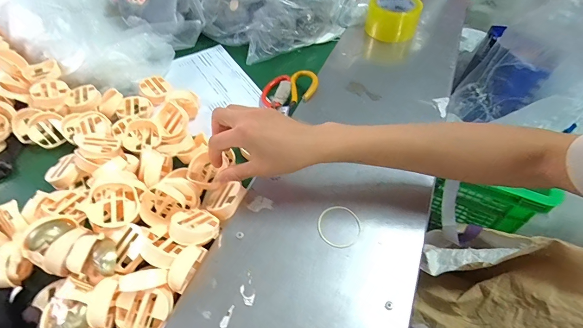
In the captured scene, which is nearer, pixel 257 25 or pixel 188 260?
pixel 188 260

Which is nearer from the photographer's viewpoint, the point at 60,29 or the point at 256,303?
the point at 256,303

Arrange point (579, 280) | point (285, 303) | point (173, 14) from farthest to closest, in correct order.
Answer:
point (173, 14)
point (579, 280)
point (285, 303)

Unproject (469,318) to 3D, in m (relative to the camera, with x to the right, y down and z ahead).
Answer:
(0.360, 0.312, 0.647)

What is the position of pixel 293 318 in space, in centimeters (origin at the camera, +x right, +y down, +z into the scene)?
(0.2, 16.5, 34.3)

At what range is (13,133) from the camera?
0.520 m

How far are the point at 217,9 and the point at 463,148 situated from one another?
0.580 metres

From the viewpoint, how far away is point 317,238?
0.398 metres

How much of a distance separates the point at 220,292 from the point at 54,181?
303 mm

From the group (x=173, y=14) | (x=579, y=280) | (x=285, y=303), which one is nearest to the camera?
(x=285, y=303)

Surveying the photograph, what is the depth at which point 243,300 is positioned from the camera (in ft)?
1.166

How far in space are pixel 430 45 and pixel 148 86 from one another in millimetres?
576

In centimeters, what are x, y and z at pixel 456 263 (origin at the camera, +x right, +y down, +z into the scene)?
(35.0, 21.1, 68.2)

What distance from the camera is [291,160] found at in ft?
1.231

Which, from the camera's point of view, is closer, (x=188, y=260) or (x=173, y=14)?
(x=188, y=260)

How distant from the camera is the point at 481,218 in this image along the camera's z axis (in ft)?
2.509

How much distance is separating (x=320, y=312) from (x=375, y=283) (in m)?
0.071

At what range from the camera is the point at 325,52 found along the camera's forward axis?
721mm

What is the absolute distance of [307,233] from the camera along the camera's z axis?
0.402 meters

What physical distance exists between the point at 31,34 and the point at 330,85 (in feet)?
1.783

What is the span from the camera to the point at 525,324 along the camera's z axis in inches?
22.10

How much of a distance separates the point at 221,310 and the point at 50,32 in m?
0.571

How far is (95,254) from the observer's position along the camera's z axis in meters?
0.357
